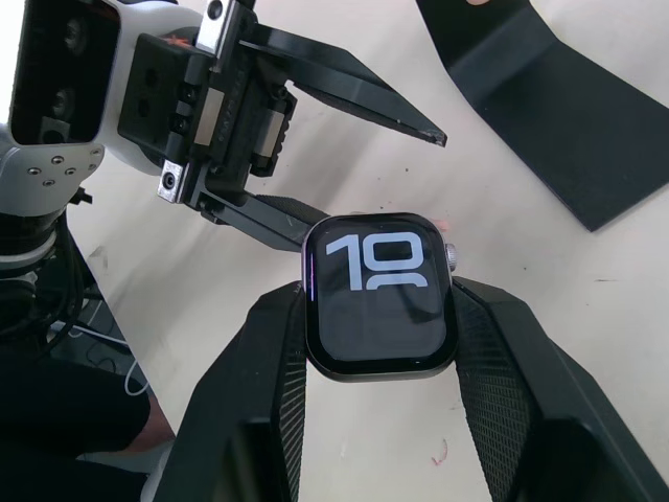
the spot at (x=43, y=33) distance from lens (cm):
11.3
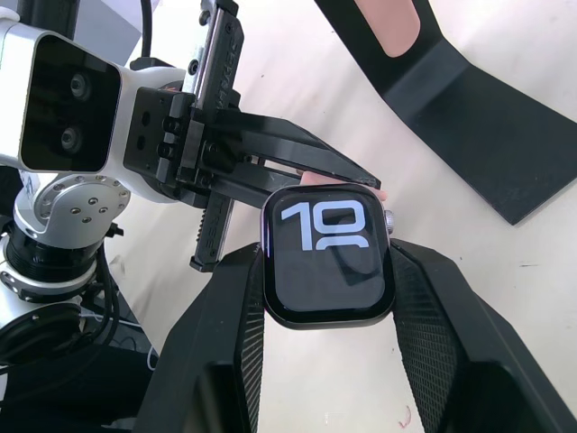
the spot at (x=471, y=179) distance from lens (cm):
20.9
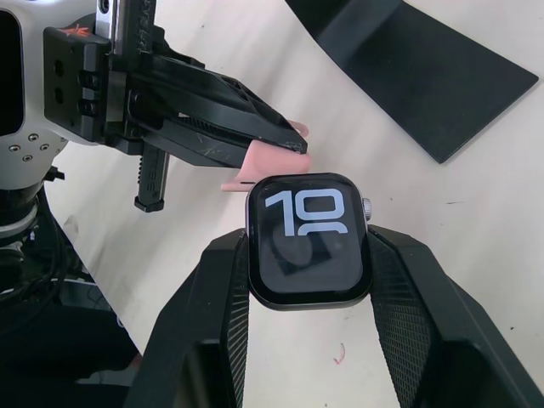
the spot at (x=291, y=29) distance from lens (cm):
27.0
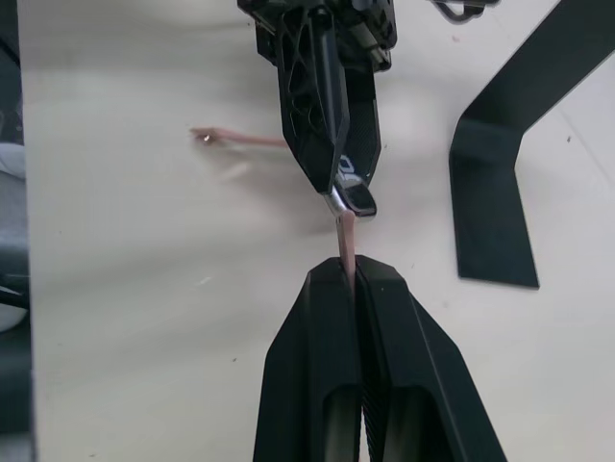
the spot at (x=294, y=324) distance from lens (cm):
7.3
